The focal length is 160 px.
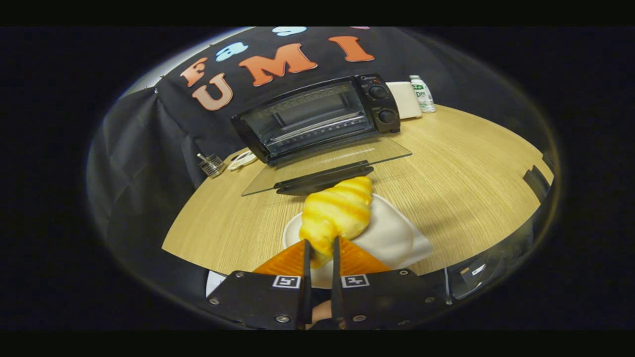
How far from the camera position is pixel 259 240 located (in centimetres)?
23.7

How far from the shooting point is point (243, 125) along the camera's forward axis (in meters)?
0.332

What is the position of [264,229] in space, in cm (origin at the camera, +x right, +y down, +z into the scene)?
(-9.7, 8.7, 25.3)

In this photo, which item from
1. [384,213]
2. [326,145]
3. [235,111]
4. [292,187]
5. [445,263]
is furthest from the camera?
[235,111]

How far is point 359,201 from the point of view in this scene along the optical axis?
0.552 feet

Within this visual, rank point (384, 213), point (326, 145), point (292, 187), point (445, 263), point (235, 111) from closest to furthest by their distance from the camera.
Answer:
1. point (445, 263)
2. point (384, 213)
3. point (292, 187)
4. point (326, 145)
5. point (235, 111)

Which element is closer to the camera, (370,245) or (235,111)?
(370,245)

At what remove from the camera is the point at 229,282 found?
6.0 centimetres

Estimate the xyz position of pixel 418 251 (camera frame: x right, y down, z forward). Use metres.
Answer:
(0.098, 0.077, 0.131)

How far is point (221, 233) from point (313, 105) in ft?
1.611

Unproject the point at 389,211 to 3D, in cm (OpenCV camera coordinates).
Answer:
(8.0, 3.7, 18.0)

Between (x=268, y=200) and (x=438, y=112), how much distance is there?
2.046ft

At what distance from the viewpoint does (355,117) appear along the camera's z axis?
0.340 m

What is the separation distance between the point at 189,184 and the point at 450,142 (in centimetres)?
142.2

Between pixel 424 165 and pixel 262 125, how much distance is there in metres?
0.401

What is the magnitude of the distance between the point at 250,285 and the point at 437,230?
18.7 centimetres

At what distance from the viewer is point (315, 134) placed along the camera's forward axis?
373 mm

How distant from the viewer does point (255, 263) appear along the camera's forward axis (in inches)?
7.88

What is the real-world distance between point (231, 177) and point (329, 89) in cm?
47.2

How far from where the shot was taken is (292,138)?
1.256 ft

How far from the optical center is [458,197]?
0.523 feet

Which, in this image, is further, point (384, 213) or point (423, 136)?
point (423, 136)
